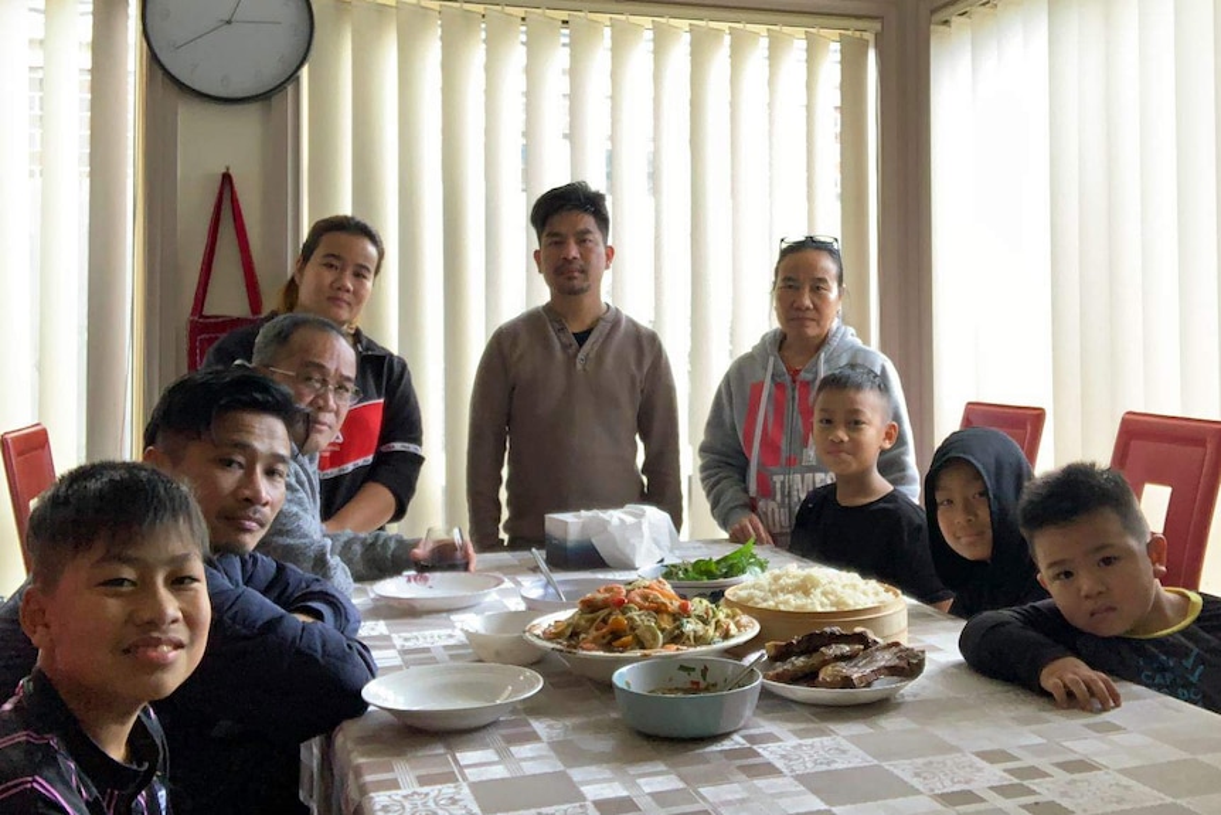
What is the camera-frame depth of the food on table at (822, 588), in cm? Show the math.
Edges: (728, 589), (900, 597)
True size across the view ≈ 25.5 cm
Size in the image = √((900 - 728)² + (597 - 589)²) = 172 px
Focal length ≈ 1040 px
Distance = focal length × true size / size in the image = 1040 × 25.5 / 172 = 154.2 cm
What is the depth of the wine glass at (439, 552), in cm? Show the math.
Edges: (411, 555), (474, 555)
True size across the view ≈ 12.7 cm
Size in the image = 474 - 411 = 63 px
Distance = focal length × true size / size in the image = 1040 × 12.7 / 63 = 209.7 cm
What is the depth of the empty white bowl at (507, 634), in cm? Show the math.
Edges: (460, 625), (544, 656)
True size across the view ≈ 12.5 cm
Size in the image = √((544 - 460)² + (656 - 625)²) = 90 px
Distance = focal length × true size / size in the image = 1040 × 12.5 / 90 = 144.4 cm
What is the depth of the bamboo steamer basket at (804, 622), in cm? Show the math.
Edges: (723, 604), (905, 599)
True size across the view ≈ 25.8 cm
Size in the image = √((905 - 723)² + (604 - 599)²) = 182 px
Distance = focal length × true size / size in the image = 1040 × 25.8 / 182 = 147.4 cm
